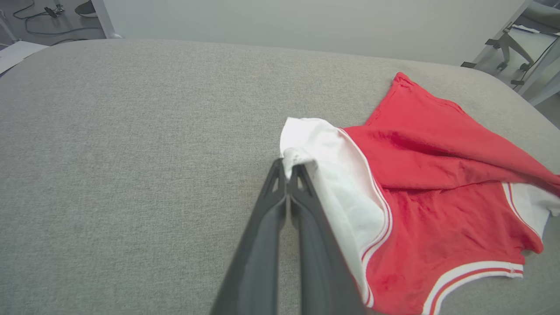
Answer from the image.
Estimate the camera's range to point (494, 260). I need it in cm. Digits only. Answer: 20.4
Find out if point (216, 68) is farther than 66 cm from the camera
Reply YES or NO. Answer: NO
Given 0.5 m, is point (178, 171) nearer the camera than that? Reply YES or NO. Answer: YES
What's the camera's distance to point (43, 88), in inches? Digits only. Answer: 9.8
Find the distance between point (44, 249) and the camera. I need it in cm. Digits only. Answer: 15.1
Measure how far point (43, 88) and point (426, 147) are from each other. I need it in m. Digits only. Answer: 0.481
